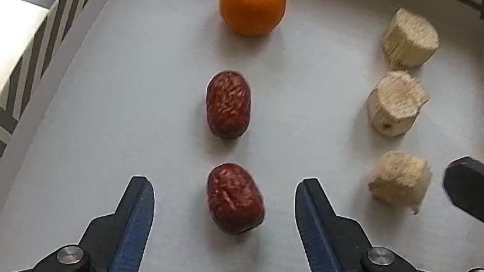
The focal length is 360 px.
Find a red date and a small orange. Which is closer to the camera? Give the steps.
Red date: pixel (235, 201), depth ≈ 13.0 cm
Small orange: pixel (251, 0), depth ≈ 15.8 cm
Compare the depths: 13.0 < 15.8
Closer: red date
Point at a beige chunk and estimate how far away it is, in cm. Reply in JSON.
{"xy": [398, 98], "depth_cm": 14.8}
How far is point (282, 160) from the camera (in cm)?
15.4
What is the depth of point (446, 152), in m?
0.158
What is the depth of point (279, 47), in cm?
17.6
